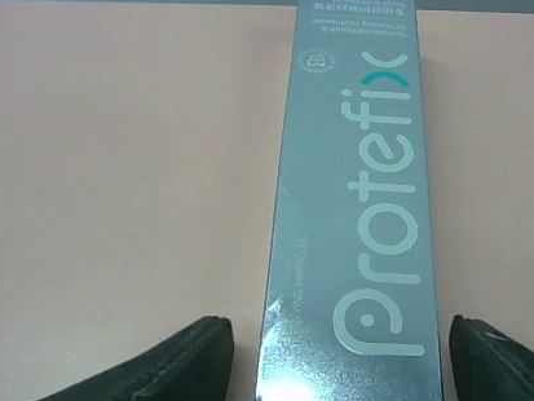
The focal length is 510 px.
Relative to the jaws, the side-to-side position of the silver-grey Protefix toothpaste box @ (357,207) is 0.007 metres to the right.
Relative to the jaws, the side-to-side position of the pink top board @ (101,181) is 0.086 metres to the left.
